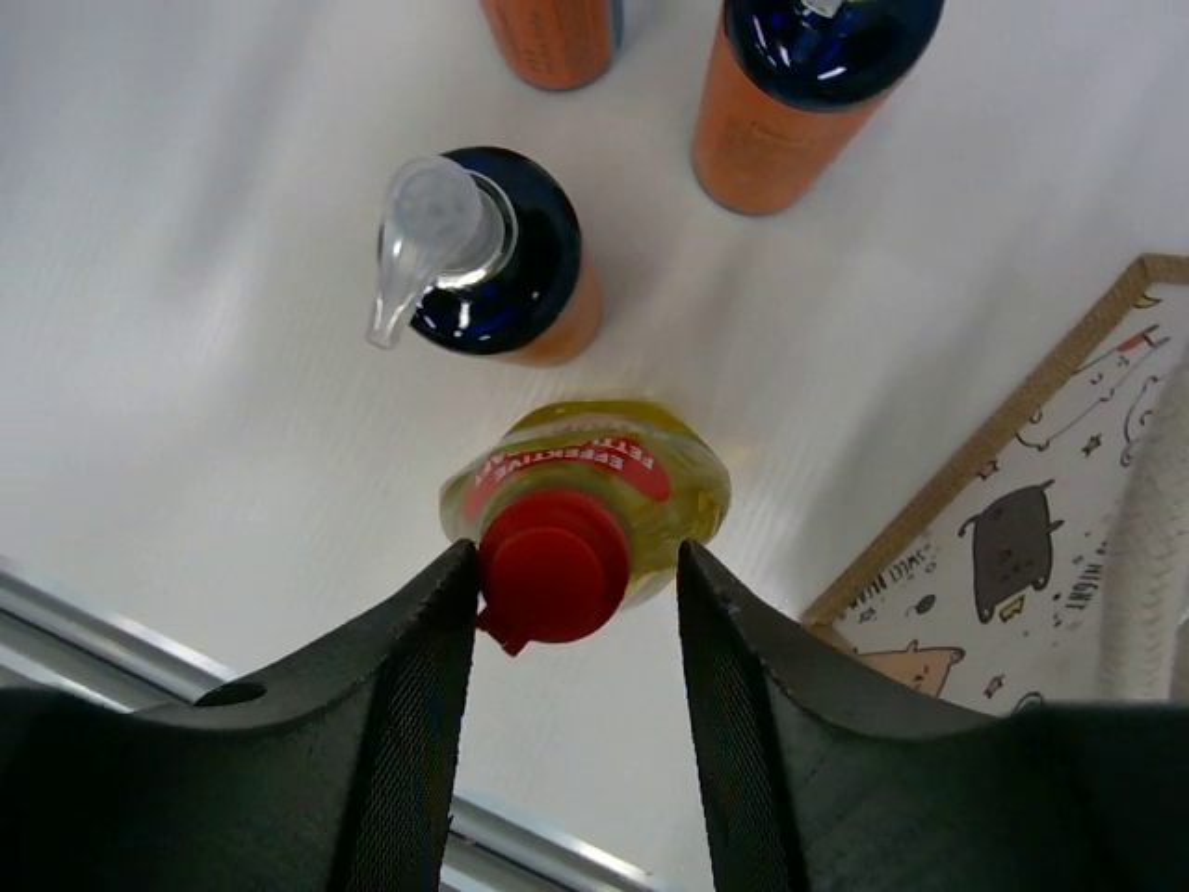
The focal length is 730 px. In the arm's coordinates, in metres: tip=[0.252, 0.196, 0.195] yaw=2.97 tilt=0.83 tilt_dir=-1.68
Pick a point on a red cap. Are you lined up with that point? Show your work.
Red cap: at (554, 552)
Where the gripper would land, going straight down: (576, 550)
Error right in the picture ≈ -0.002 m
Error up in the picture ≈ 0.003 m
Picture right, in the arm's axes = (cos(yaw), sin(yaw)) = (cos(2.97), sin(2.97)) = (-0.985, 0.171)
Picture up, in the arm's axes = (-sin(yaw), cos(yaw)) = (-0.171, -0.985)
Move = error right * picture right + error up * picture up = -0.002 * (-0.985, 0.171) + 0.003 * (-0.171, -0.985) = (0.001, -0.003) m
New position = tip + move = (0.252, 0.196) + (0.001, -0.003) = (0.253, 0.193) m
Distance to move = sqrt(0.001^2 + (-0.003)^2) = 0.003 m
Lined up (within 0.02 m)? 0.003 < 0.02, so yes
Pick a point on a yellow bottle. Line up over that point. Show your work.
Yellow bottle: at (580, 506)
Where the gripper would land, going straight down: (576, 550)
Error right in the picture ≈ 0.001 m
Error up in the picture ≈ 0.010 m
Picture right, in the arm's axes = (cos(yaw), sin(yaw)) = (cos(2.97), sin(2.97)) = (-0.985, 0.171)
Picture up, in the arm's axes = (-sin(yaw), cos(yaw)) = (-0.171, -0.985)
Move = error right * picture right + error up * picture up = 0.001 * (-0.985, 0.171) + 0.010 * (-0.171, -0.985) = (-0.003, -0.010) m
New position = tip + move = (0.252, 0.196) + (-0.003, -0.010) = (0.249, 0.186) m
Distance to move = sqrt((-0.003)^2 + (-0.010)^2) = 0.010 m
Already lined up (within 0.02 m)? 0.010 < 0.02, so yes
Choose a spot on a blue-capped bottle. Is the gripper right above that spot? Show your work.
Blue-capped bottle: at (485, 268)
Where the gripper would land, going straight down: (576, 550)
Error right in the picture ≈ -0.023 m
Error up in the picture ≈ 0.061 m
Picture right, in the arm's axes = (cos(yaw), sin(yaw)) = (cos(2.97), sin(2.97)) = (-0.985, 0.171)
Picture up, in the arm's axes = (-sin(yaw), cos(yaw)) = (-0.171, -0.985)
Move = error right * picture right + error up * picture up = -0.023 * (-0.985, 0.171) + 0.061 * (-0.171, -0.985) = (0.012, -0.064) m
New position = tip + move = (0.252, 0.196) + (0.012, -0.064) = (0.264, 0.132) m
Distance to move = sqrt(0.012^2 + (-0.064)^2) = 0.065 m
Lined up (within 0.02 m)? 0.065 >= 0.02, so no
